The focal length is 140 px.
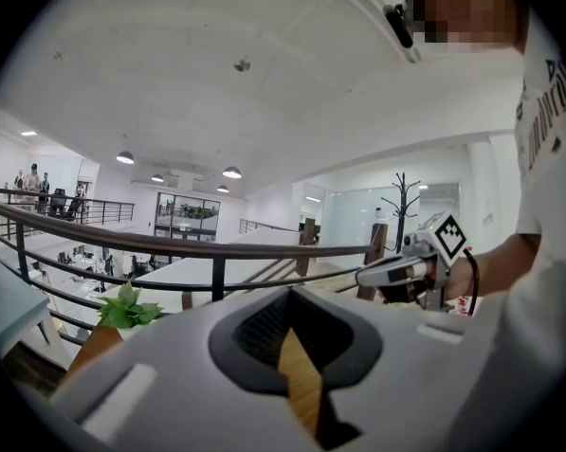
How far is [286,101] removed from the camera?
226.8 cm

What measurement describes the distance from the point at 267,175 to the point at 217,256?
12.813ft

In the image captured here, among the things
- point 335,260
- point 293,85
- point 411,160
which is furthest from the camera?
point 335,260

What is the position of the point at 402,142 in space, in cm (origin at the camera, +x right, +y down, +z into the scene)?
(130.7, -89.4, 112.6)

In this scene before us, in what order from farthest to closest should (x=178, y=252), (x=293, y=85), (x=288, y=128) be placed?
1. (x=288, y=128)
2. (x=293, y=85)
3. (x=178, y=252)

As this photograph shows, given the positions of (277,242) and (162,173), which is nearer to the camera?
(277,242)

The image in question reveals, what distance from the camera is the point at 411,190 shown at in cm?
243.4

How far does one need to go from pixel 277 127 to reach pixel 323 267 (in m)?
3.88

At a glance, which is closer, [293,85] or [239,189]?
[293,85]

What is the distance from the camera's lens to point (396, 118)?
1.13 m

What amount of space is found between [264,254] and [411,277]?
0.65 meters

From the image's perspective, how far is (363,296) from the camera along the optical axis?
1406 mm

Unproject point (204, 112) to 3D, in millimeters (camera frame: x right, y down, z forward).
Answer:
(-1888, -2676, 2542)

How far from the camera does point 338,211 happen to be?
4.17 meters

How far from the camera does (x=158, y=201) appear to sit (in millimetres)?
5203

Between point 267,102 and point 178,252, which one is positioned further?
point 267,102

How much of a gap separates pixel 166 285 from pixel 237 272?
1675 mm

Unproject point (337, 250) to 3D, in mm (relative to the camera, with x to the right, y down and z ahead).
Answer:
(416, 190, 1037)

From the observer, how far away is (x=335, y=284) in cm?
275.7

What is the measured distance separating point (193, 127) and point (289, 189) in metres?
3.23

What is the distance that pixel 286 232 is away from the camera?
104.86 inches

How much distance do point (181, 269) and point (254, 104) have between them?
335.6cm

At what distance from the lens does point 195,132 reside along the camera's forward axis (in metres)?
3.25
